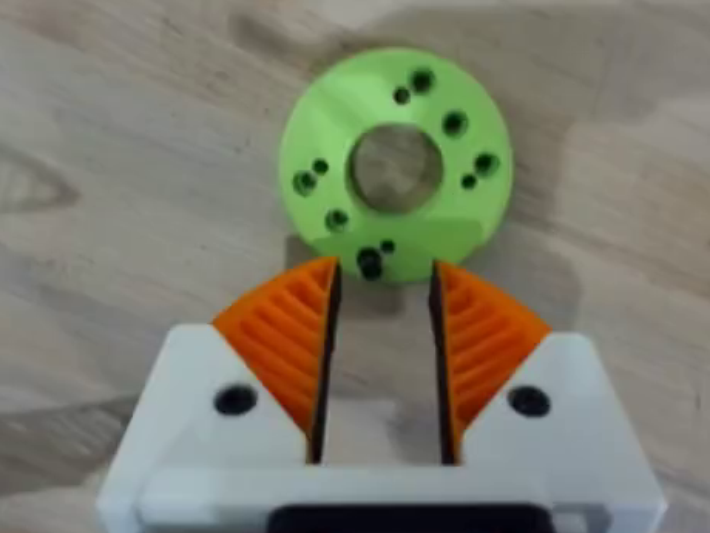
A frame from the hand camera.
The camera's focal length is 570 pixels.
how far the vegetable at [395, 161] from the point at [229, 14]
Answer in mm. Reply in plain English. In the real scene, the vegetable at [395, 161] and the point at [229, 14] are separated by 90 millimetres, point to point.
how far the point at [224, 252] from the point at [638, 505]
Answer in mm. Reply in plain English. In the real scene, the point at [224, 252] and the point at [638, 505] are separated by 196 millimetres, point to point.
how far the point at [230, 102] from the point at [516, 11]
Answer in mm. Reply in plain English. In the real scene, the point at [230, 102] and the point at [516, 11] are separated by 122 millimetres, point to point.
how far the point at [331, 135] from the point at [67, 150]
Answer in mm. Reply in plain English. In the real scene, the point at [331, 135] and the point at [67, 150] are separated by 119 millimetres, point to point.
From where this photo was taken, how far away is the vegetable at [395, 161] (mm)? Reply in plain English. Measured from the camera, the vegetable at [395, 161] is 239 millimetres away.
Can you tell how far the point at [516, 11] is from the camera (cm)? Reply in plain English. The camera is separated from the point at [516, 11] by 22.1 centimetres.
